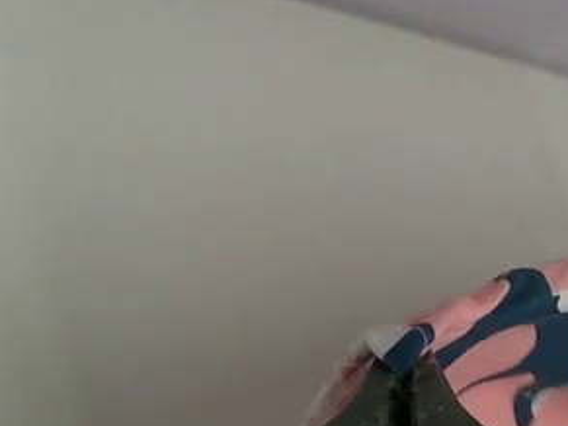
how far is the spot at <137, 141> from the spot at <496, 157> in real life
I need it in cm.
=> That's roughly 35.4 cm.
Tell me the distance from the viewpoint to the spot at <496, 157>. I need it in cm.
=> 73.5 cm.
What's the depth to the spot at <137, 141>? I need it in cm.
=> I'd say 55.5 cm.
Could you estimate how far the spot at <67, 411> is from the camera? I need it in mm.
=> The spot at <67, 411> sits about 450 mm away.
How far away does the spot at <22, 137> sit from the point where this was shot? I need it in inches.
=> Depth: 20.4 in.
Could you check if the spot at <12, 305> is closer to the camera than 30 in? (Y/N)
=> Y
